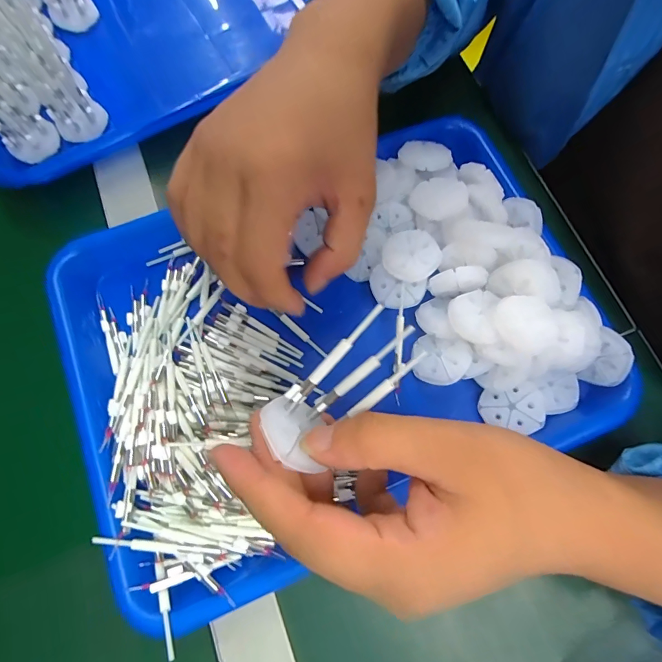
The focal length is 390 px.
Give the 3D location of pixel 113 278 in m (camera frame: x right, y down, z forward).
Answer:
(-0.157, -0.038, 0.281)

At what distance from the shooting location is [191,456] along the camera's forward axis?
0.23m

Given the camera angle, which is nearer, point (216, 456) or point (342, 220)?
point (216, 456)

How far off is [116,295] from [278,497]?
20.9 centimetres

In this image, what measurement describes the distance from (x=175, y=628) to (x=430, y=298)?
0.796 ft

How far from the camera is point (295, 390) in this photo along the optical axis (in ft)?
0.58

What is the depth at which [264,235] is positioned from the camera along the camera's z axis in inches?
7.14

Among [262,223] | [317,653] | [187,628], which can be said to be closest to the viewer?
[262,223]

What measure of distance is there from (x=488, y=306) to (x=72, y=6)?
427 millimetres

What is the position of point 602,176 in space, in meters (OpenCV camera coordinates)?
(0.185, -0.105, 0.265)

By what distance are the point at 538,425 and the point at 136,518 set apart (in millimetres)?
243

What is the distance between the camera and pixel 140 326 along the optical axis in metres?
0.27

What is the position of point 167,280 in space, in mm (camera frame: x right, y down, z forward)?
(-116, -36, 276)

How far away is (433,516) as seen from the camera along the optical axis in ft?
0.47

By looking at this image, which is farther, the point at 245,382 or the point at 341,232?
the point at 245,382

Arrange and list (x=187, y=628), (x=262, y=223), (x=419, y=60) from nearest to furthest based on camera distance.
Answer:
1. (x=262, y=223)
2. (x=187, y=628)
3. (x=419, y=60)

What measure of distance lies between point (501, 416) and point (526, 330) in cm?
5.9

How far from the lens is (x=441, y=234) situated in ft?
0.89

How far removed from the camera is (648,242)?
0.811 ft

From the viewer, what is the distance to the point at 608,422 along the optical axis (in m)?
0.24

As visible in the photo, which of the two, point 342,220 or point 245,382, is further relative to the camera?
point 245,382

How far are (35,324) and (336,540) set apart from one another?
87.5cm

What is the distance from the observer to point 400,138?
11.68 inches
